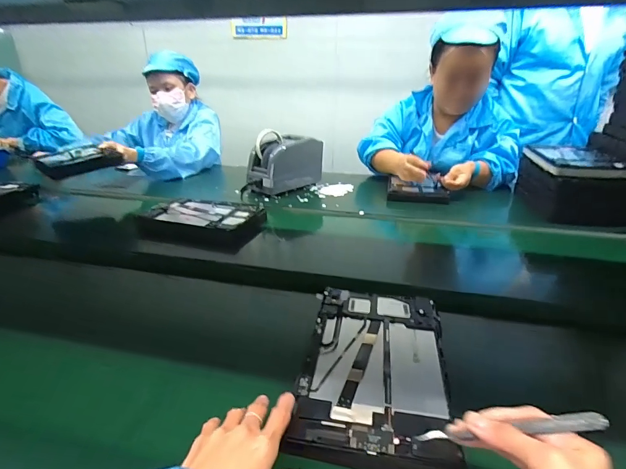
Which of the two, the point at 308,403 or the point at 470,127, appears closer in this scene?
the point at 308,403

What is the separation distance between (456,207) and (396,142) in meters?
0.273

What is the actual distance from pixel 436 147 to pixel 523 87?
0.441 m

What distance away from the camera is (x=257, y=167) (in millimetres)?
1006

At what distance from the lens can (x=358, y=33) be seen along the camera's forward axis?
2.045m

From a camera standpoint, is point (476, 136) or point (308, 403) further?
point (476, 136)

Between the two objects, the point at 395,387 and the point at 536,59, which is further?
the point at 536,59

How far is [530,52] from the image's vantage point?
119.5cm

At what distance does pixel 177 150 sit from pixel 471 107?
90.5 cm

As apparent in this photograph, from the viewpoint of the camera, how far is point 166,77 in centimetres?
133.8

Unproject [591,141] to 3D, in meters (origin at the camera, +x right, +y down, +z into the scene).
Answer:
(0.730, -0.244, 0.962)

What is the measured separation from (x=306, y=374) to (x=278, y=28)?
2.106 meters

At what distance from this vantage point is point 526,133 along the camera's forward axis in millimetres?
1263

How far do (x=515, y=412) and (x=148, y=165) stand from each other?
112.1cm

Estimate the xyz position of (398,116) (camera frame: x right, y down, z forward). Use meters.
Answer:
(0.268, -0.367, 1.149)

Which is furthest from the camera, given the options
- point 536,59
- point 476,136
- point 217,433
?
point 536,59

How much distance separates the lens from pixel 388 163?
3.479 ft

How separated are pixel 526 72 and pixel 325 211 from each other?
0.906 meters

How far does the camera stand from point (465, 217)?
3.439ft

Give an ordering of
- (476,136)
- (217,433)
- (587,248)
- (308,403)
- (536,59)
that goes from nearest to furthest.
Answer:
(217,433) → (308,403) → (587,248) → (476,136) → (536,59)

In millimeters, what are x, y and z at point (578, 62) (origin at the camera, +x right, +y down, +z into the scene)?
(849, -552, 1173)

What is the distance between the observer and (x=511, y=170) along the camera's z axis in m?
1.038

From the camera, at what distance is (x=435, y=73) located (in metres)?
1.034
